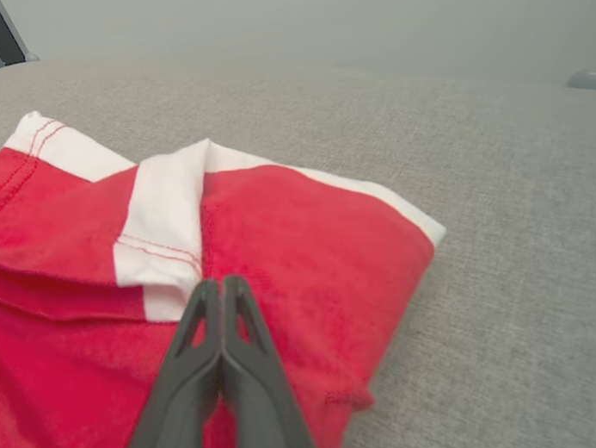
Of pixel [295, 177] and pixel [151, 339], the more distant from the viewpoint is pixel [295, 177].
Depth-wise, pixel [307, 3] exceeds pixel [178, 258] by 46.4 cm.
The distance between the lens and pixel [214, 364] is 7.6 cm.
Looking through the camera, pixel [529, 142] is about 22.4 cm away.
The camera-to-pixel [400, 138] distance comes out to 23.5 cm.
